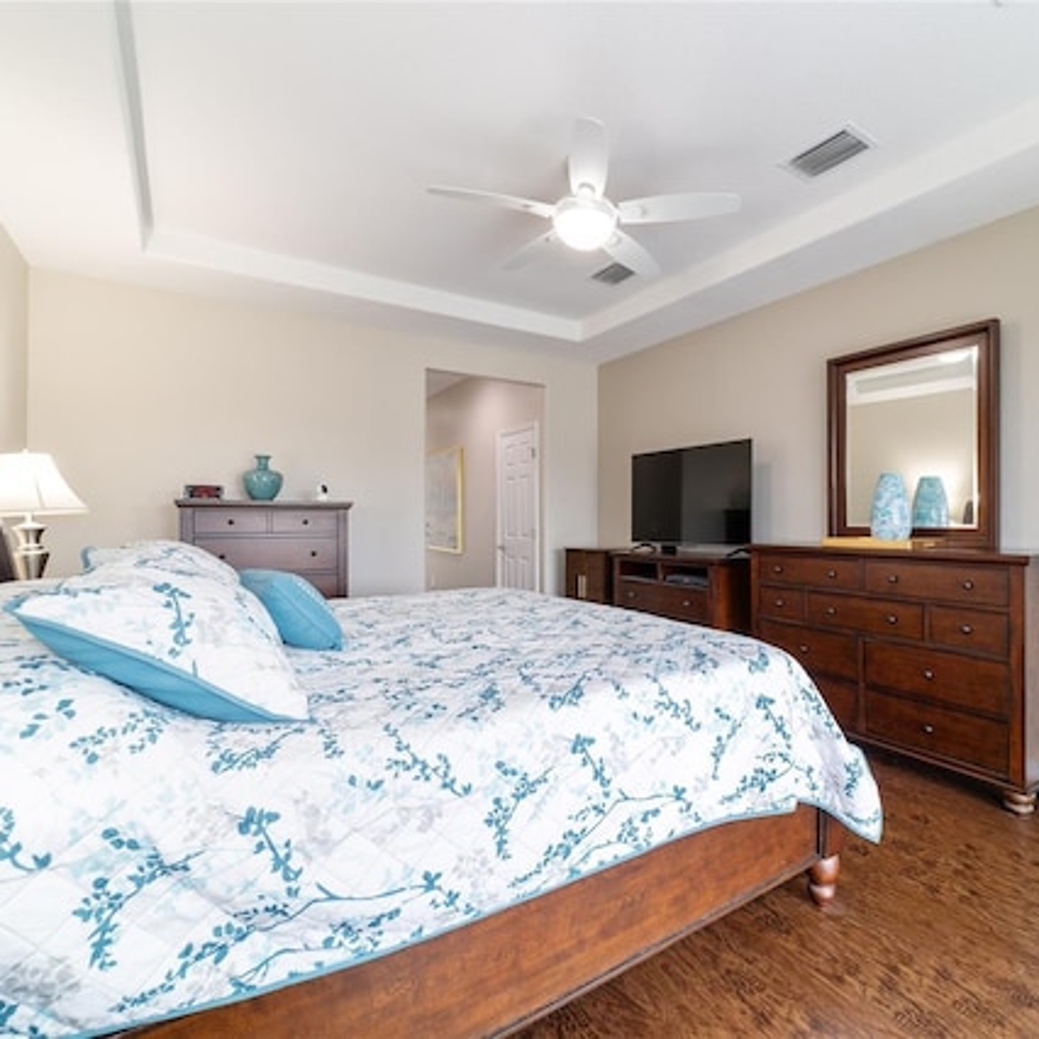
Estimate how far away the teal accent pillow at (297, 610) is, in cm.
183.8
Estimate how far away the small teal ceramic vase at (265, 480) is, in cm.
383.6
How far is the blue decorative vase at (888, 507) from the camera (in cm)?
312.0
